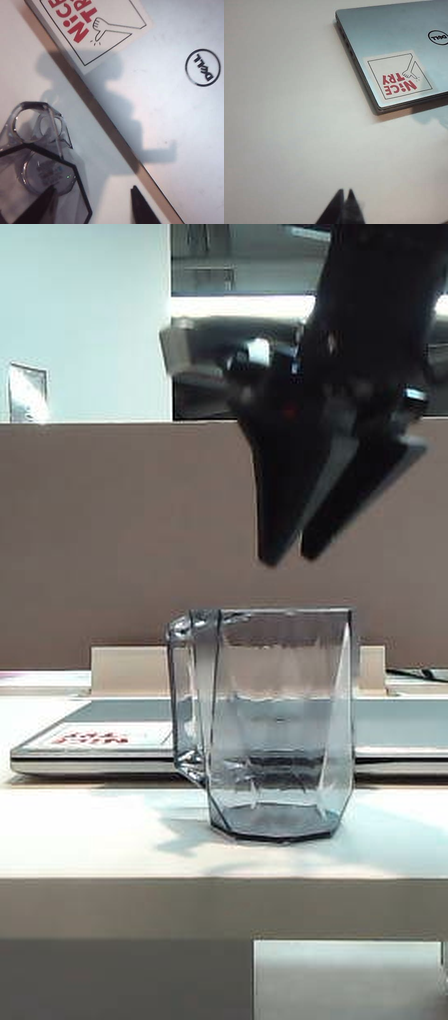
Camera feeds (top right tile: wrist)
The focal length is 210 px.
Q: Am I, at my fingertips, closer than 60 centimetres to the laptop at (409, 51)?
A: Yes.
